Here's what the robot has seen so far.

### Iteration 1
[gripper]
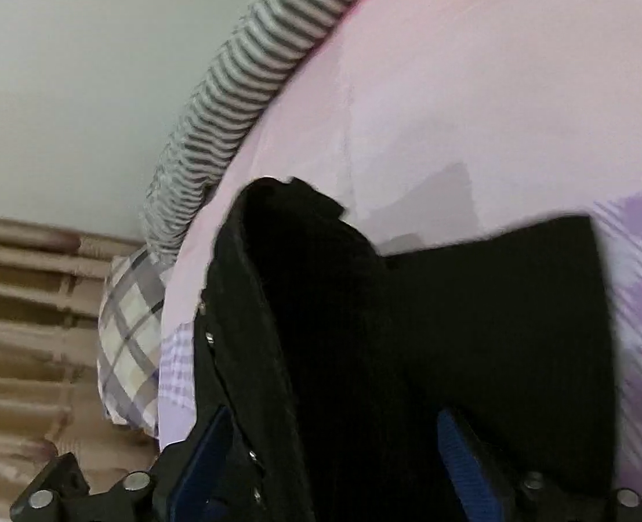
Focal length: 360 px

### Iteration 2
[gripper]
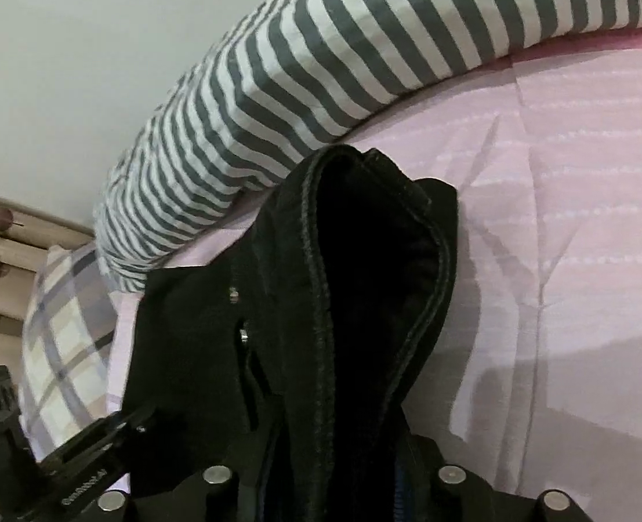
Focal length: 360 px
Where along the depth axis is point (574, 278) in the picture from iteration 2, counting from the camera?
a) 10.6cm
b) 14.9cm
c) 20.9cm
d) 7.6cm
a) 10.6cm
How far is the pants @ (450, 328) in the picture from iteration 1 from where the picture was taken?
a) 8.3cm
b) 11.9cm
b) 11.9cm
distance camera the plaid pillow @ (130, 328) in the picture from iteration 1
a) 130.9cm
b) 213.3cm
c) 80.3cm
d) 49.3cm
c) 80.3cm
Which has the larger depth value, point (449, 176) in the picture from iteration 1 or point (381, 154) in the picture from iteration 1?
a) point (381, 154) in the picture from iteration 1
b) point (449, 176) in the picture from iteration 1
a) point (381, 154) in the picture from iteration 1
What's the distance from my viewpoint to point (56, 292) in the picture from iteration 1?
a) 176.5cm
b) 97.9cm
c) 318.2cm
b) 97.9cm
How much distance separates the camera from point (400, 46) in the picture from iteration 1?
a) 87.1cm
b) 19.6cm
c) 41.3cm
b) 19.6cm
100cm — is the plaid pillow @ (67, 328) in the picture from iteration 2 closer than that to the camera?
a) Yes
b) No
a) Yes
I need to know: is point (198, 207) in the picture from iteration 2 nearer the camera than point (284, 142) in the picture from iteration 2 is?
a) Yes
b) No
b) No
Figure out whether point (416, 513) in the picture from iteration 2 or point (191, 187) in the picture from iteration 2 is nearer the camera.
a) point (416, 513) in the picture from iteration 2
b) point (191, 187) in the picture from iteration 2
a) point (416, 513) in the picture from iteration 2
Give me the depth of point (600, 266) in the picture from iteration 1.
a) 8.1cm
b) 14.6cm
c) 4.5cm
a) 8.1cm
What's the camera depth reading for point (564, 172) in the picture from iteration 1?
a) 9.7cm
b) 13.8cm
a) 9.7cm
